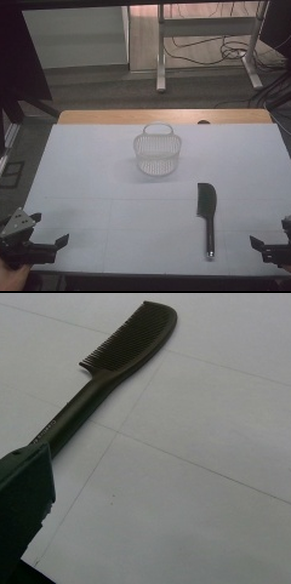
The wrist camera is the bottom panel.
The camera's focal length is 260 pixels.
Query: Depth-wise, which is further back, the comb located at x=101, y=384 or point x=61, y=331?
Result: point x=61, y=331
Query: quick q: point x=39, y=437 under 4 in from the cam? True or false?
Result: false
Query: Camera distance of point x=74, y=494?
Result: 19.2 cm
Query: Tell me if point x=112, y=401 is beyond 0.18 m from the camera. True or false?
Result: true
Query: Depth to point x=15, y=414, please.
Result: 23.4 cm
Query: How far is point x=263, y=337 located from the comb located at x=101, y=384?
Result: 15.1 cm
